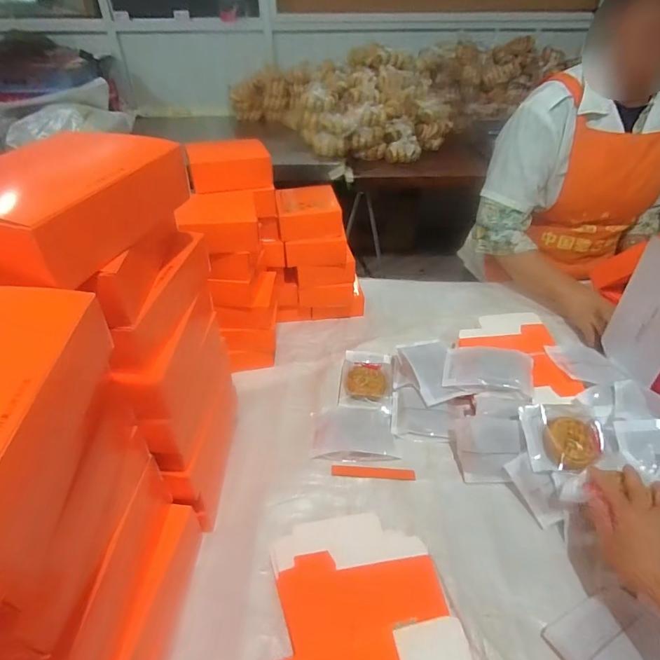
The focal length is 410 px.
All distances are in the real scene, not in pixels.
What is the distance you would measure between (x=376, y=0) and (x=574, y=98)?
178.9 cm

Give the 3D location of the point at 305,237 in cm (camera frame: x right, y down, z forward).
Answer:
(-4.5, -17.1, 76.6)

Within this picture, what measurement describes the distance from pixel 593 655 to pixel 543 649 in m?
0.047

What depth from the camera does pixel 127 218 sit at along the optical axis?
1.029 feet

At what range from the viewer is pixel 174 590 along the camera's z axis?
44.1 centimetres

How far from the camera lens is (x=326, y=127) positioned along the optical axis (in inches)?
67.49

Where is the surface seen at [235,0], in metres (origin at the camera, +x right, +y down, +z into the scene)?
(-0.467, -1.633, 2.056)

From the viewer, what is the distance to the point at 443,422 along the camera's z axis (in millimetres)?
648

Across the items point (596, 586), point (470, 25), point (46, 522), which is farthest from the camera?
point (470, 25)

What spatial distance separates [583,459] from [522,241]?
20.59 inches

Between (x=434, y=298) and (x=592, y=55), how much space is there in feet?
1.871

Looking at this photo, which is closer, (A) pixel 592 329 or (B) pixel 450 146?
(A) pixel 592 329

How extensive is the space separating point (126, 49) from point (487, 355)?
255.6 centimetres

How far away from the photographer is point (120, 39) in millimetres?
2185

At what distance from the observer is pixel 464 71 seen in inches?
80.28

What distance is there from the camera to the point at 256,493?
0.571 metres

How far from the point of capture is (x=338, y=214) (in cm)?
76.9

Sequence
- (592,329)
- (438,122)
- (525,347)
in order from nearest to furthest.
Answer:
(525,347) < (592,329) < (438,122)

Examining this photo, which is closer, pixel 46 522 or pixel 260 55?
pixel 46 522

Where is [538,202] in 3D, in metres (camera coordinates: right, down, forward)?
(0.475, -0.292, 0.946)

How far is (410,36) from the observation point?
2.216 metres

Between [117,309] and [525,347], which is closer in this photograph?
[117,309]

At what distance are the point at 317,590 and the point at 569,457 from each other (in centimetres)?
37.1
